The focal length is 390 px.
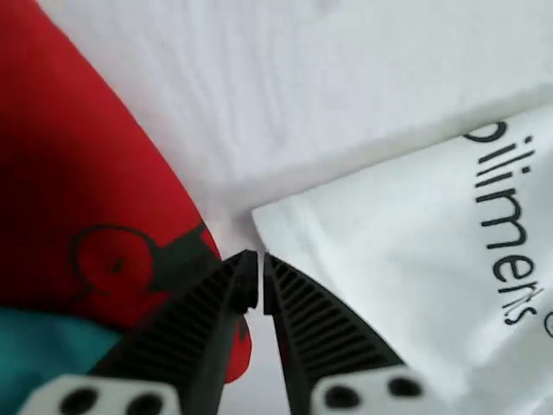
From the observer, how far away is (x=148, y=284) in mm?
138

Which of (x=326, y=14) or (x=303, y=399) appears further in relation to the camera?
(x=326, y=14)

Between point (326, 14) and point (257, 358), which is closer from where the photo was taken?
point (326, 14)

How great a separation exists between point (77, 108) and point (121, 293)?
6.5 centimetres

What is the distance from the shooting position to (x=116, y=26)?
10.9 cm

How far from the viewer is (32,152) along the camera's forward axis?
0.113 meters

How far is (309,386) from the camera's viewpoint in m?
0.078

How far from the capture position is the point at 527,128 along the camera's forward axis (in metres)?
0.135

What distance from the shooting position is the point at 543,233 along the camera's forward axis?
153 mm

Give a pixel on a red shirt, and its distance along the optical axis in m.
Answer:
[79, 173], 0.118 m

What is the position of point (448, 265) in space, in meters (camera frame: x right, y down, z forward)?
(0.074, 0.026, 0.161)

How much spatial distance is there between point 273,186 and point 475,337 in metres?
0.120

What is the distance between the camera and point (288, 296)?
4.27 inches

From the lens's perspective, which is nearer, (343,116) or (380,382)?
(380,382)

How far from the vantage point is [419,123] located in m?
0.135

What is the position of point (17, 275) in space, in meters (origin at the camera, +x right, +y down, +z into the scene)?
(-0.082, 0.024, 0.130)

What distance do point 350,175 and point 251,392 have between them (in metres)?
0.109
